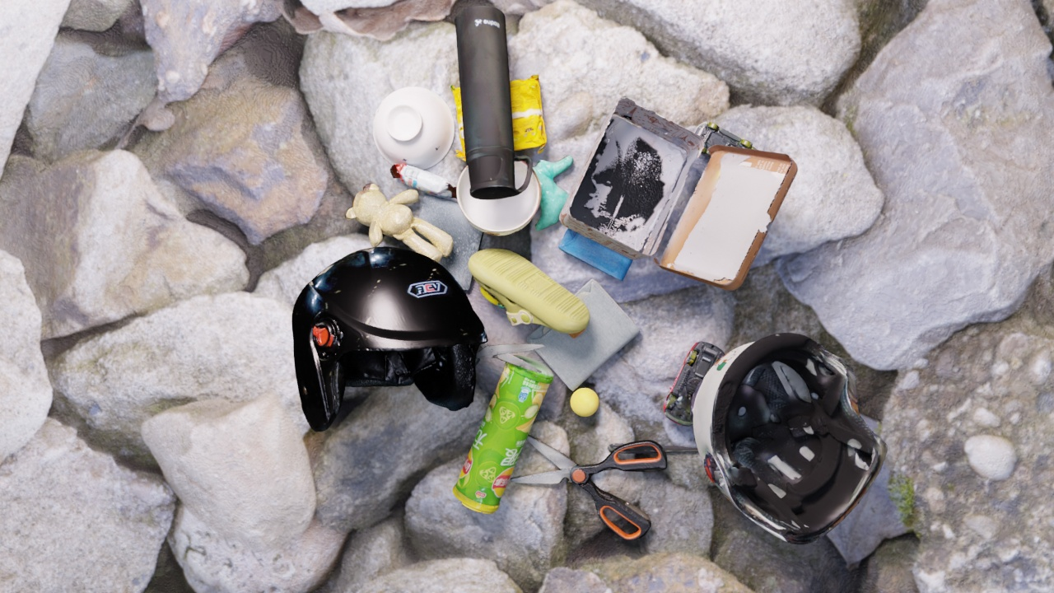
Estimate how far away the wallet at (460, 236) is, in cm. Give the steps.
Edge pixels: (412, 206), (471, 278)
Real size parallel to the image plane ≈ 13.3 cm
Apparent size = √((471 − 412)² + (278 − 206)²) = 93 px
Focal length ≈ 760 px
Depth = focal length × real size / apparent size = 760 × 13.3 / 93 = 108.7 cm
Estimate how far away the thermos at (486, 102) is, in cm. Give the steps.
Edge pixels: (479, 6), (494, 199)
Real size parallel to the image plane ≈ 25.6 cm
Apparent size = √((494 − 479)² + (199 − 6)²) = 194 px
Depth = focal length × real size / apparent size = 760 × 25.6 / 194 = 100.3 cm
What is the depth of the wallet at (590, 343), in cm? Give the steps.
Edge pixels: (548, 366), (617, 303)
Real size parallel to the image plane ≈ 13.1 cm
Apparent size = √((617 − 548)² + (366 − 303)²) = 93 px
Depth = focal length × real size / apparent size = 760 × 13.1 / 93 = 107.1 cm
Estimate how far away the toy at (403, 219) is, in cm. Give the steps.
Edge pixels: (345, 214), (453, 240)
Real size parallel to the image plane ≈ 15.5 cm
Apparent size = √((453 − 345)² + (240 − 214)²) = 111 px
Depth = focal length × real size / apparent size = 760 × 15.5 / 111 = 106.1 cm
